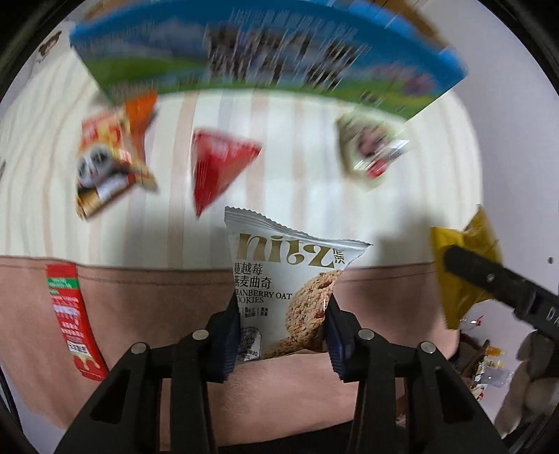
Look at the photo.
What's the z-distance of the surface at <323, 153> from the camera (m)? 0.159
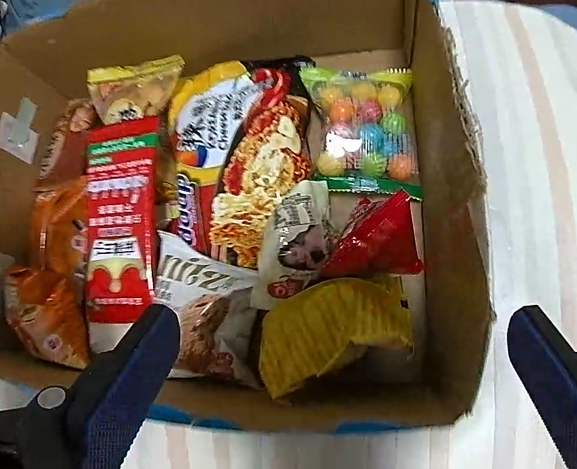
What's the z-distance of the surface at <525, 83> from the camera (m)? 0.256
